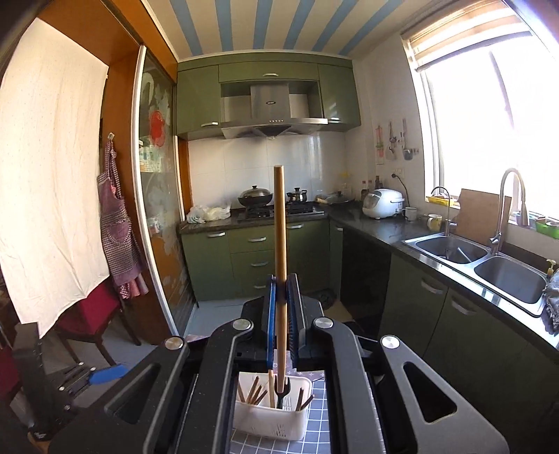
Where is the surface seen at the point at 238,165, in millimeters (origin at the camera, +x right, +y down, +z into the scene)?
(-400, -661, 2106)

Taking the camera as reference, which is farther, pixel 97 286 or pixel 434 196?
pixel 434 196

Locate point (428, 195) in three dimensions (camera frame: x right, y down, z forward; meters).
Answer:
(1.069, -0.247, 1.241)

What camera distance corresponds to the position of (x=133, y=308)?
1.244 m

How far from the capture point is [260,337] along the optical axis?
75mm

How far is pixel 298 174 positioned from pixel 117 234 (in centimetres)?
178.0

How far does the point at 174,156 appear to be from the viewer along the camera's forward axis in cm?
167.9

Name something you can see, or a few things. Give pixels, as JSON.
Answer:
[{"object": "upright wooden chopstick", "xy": [280, 241]}, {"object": "holder", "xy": [269, 419]}]

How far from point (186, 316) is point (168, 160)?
1280 millimetres

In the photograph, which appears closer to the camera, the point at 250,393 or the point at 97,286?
the point at 250,393

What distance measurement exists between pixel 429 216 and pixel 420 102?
0.846 metres

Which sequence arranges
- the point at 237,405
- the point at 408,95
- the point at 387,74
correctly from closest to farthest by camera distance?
the point at 237,405 → the point at 408,95 → the point at 387,74

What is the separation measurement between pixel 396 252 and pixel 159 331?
1591 mm

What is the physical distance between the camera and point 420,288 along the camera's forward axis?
0.735 meters

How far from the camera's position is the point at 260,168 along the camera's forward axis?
7.032ft

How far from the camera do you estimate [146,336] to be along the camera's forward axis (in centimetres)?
130.8

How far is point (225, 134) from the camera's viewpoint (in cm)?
181.3

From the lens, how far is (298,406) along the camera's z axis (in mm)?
207
